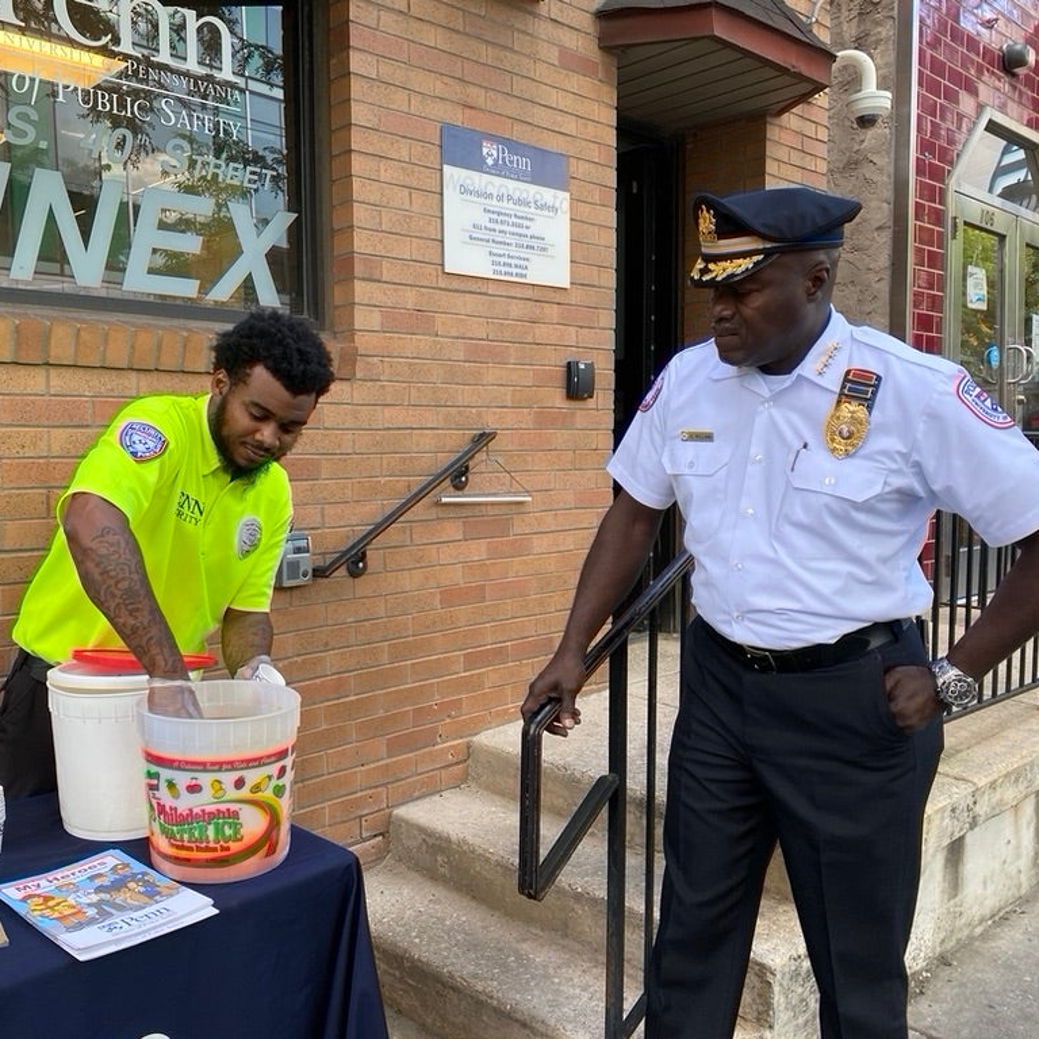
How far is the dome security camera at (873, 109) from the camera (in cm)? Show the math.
Opposite edges: (848, 107), (891, 107)
Real size ≈ 22.5 cm
Apparent size = 891 - 848 = 43 px
Focal length ≈ 1060 px
Depth = focal length · real size / apparent size = 1060 · 22.5 / 43 = 554.7 cm
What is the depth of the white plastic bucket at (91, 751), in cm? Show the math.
Opposite edges: (92, 667), (93, 841)
Real size ≈ 33.1 cm
Apparent size = √((93 - 92)² + (841 - 667)²) = 174 px
Depth = focal length · real size / apparent size = 1060 · 33.1 / 174 = 201.6 cm
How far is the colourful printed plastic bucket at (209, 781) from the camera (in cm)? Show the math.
Opposite edges: (218, 678), (218, 884)
Real size ≈ 35.7 cm
Apparent size = 884 - 678 = 206 px
Depth = focal length · real size / apparent size = 1060 · 35.7 / 206 = 183.7 cm
